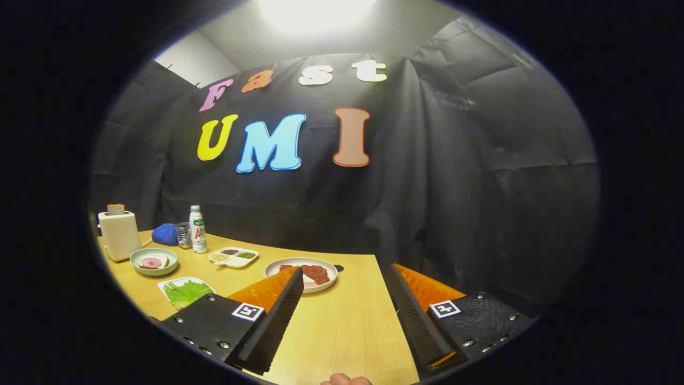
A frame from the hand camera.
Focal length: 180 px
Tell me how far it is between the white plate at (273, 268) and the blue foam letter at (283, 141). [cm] 58.5
